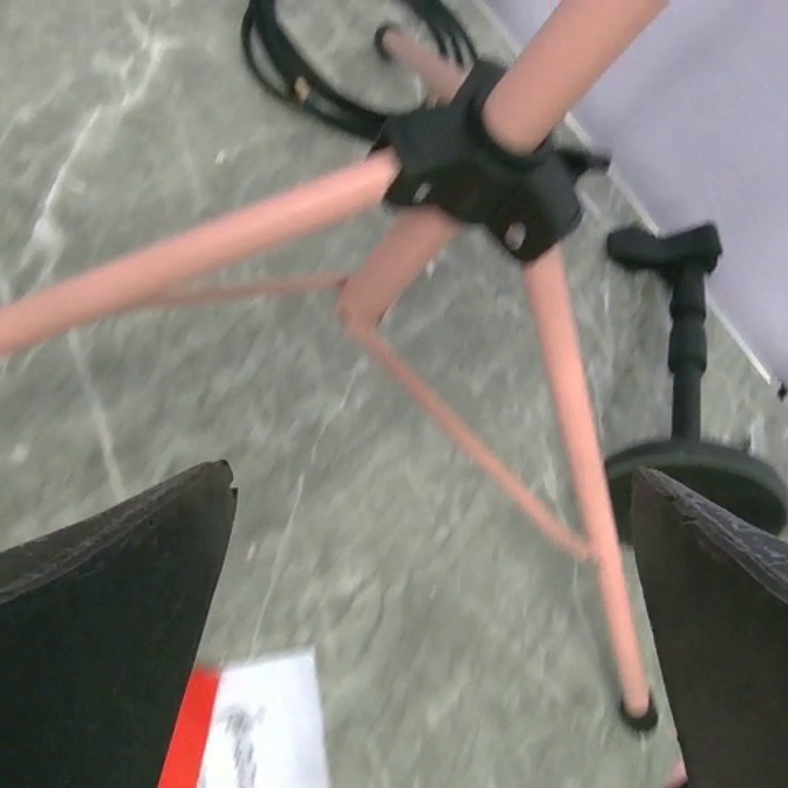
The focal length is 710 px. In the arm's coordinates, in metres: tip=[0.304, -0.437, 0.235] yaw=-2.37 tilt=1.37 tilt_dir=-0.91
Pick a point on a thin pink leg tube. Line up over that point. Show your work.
Thin pink leg tube: at (544, 274)
Spot straight below the gripper: (223, 616)
Offset right in the image ~ 0.061 m
Offset up in the image ~ 0.098 m
Image right, in the arm's axes = (cos(yaw), sin(yaw)) = (cos(-2.37), sin(-2.37)) = (-0.717, -0.697)
Image up, in the arm's axes = (-sin(yaw), cos(yaw)) = (0.697, -0.717)
Move = offset right * image right + offset up * image up = 0.061 * (-0.717, -0.697) + 0.098 * (0.697, -0.717) = (0.025, -0.113) m
Goal = tip + move = (0.304, -0.437) + (0.025, -0.113) = (0.329, -0.550) m
Distance to move = sqrt(0.025**2 + (-0.113)**2) = 0.116 m
Lined up to begin with (within 0.02 m)? 0.116 >= 0.02, so no
